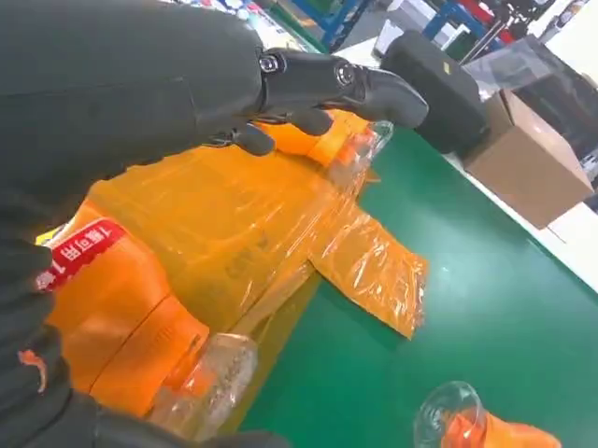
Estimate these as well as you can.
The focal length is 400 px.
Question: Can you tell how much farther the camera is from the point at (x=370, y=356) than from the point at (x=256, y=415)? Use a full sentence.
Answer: The range offset of the point at (x=370, y=356) beyond the point at (x=256, y=415) is 8.1 cm.

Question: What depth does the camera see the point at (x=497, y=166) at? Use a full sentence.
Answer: The depth of the point at (x=497, y=166) is 74.0 cm.

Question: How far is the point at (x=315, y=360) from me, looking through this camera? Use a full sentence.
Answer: The distance from the camera to the point at (x=315, y=360) is 30.7 cm.

